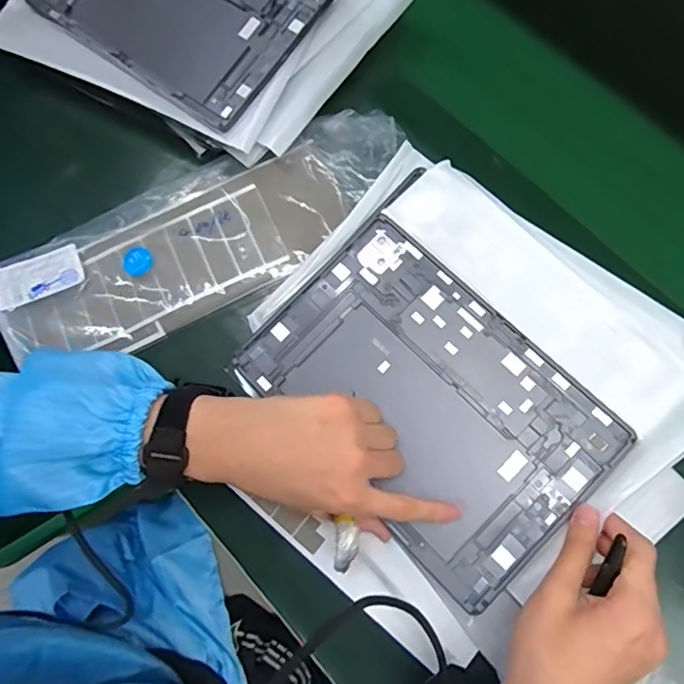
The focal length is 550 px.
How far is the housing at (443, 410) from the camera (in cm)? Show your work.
Edge pixels: (312, 282), (558, 528)
Actual size ≈ 25.7 cm
Size in pixels = √((558 − 312)² + (528 − 282)²) = 348 px
Depth = focal length × actual size ÷ size in pixels = 550 × 25.7 ÷ 348 = 40.6 cm
